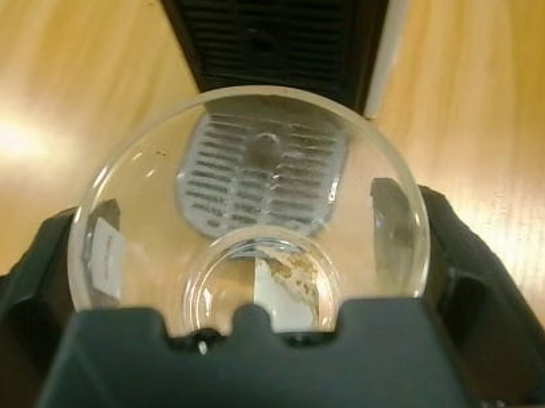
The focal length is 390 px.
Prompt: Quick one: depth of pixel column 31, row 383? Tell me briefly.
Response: Looks like 0.076 meters.

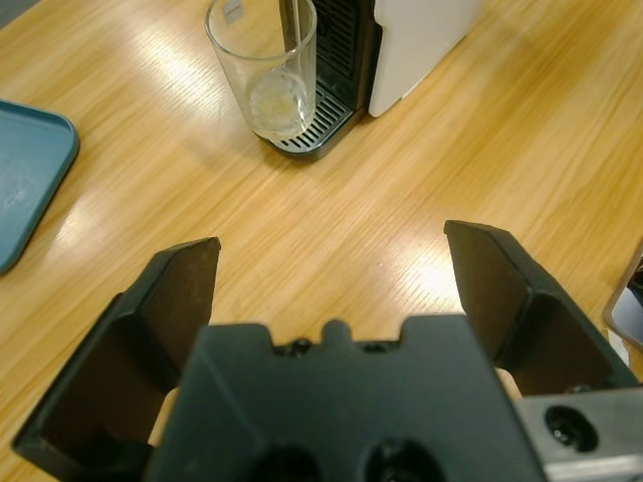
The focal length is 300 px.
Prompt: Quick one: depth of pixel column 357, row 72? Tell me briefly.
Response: Looks like 0.237 meters.

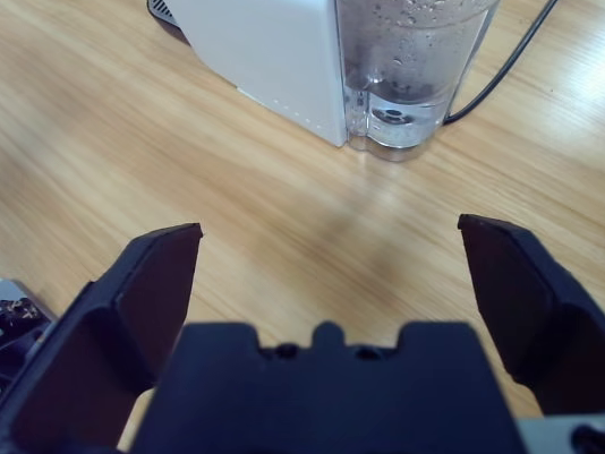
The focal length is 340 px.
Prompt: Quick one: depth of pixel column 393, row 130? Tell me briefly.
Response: Looks like 0.256 meters.

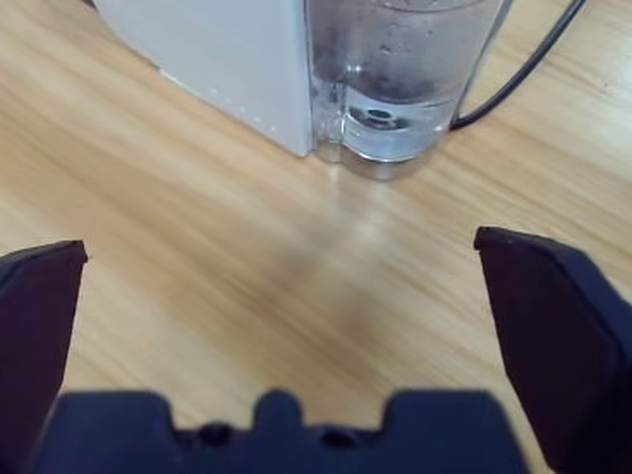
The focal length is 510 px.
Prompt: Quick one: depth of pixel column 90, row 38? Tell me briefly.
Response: Looks like 0.372 meters.

